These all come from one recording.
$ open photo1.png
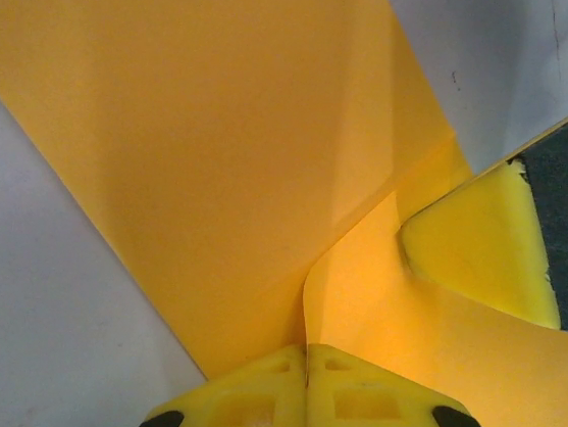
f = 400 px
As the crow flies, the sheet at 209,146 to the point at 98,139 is 2.2 cm.
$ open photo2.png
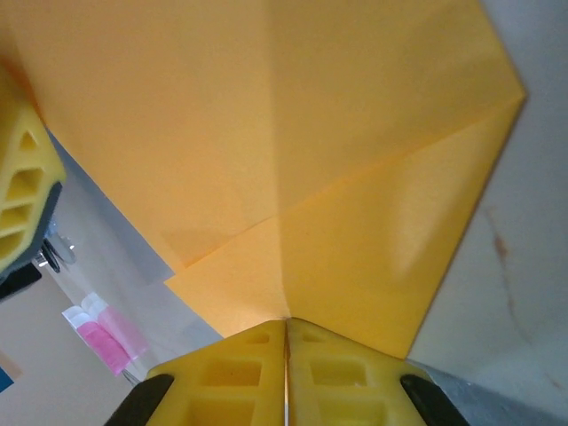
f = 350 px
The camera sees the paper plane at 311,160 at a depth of 5.9 cm.
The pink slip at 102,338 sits 43.3 cm from the camera.
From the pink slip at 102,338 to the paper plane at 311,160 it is 46.9 cm.
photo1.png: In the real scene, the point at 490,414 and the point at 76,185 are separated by 13.5 cm, point to point.
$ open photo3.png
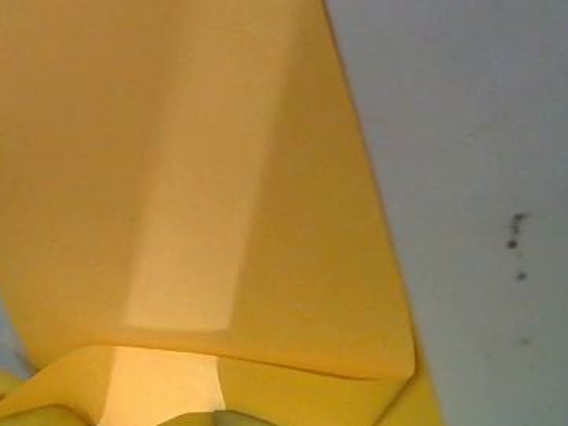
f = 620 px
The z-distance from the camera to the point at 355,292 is 6.6 cm.
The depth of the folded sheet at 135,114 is 7.8 cm.
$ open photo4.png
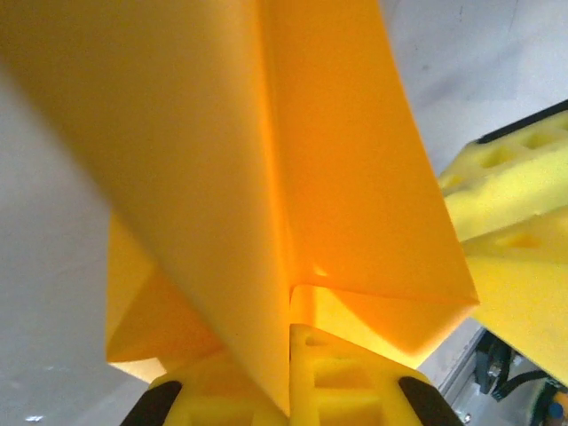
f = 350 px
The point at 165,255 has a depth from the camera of 7.0 cm.
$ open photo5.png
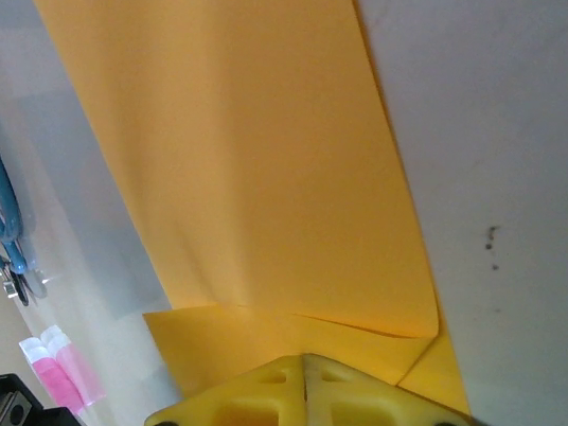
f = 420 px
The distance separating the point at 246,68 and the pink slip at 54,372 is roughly 54.5 cm.
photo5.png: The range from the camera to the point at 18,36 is 15.3 cm.
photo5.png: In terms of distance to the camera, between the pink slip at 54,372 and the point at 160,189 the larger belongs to the pink slip at 54,372.
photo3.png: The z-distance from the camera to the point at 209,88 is 6.8 cm.
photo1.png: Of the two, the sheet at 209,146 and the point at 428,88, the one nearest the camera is the sheet at 209,146.
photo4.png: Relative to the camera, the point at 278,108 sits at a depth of 9.2 cm.
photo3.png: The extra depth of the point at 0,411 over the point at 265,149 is 4.5 cm.
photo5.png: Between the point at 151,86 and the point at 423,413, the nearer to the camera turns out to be the point at 423,413.
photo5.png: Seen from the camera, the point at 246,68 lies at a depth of 7.1 cm.
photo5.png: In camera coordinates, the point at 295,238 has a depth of 7.8 cm.
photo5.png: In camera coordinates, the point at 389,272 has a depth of 6.4 cm.
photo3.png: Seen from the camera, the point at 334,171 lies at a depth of 6.2 cm.
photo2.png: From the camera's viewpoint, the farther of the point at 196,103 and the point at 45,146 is the point at 45,146.
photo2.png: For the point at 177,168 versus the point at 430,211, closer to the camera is the point at 430,211.
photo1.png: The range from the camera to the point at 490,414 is 12.4 cm.
